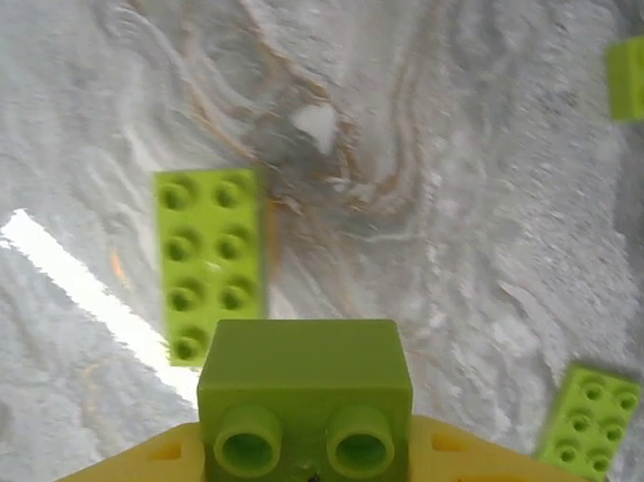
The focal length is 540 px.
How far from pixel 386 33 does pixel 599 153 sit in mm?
107

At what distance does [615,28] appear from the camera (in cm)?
23.2

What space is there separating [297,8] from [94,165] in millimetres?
113

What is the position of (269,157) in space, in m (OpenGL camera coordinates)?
(-0.023, 0.037, -0.239)

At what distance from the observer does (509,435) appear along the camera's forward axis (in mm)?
262

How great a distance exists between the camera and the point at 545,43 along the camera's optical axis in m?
0.233

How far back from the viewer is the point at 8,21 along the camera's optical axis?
0.748 feet

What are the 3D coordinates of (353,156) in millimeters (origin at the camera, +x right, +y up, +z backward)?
(14, 37, -240)

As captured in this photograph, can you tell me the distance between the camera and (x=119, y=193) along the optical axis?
0.241 meters

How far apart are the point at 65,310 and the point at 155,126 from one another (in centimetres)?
9.8

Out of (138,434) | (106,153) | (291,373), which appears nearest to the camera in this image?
(291,373)

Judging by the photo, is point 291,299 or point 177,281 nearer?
point 177,281

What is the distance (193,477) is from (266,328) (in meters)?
0.030

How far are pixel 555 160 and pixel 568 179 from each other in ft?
0.035

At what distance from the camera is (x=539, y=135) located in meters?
0.239

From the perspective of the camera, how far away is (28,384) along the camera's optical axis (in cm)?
25.5

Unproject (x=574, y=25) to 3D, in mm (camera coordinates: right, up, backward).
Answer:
(107, 91, -232)

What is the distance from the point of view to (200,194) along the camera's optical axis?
0.537 ft

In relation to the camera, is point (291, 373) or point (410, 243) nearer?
point (291, 373)

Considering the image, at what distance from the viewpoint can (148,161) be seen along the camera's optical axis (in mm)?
239

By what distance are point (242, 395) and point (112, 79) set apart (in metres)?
0.197

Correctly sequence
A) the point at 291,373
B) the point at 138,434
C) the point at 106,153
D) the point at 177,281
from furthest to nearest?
the point at 138,434 → the point at 106,153 → the point at 177,281 → the point at 291,373

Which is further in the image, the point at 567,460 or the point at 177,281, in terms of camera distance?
the point at 567,460
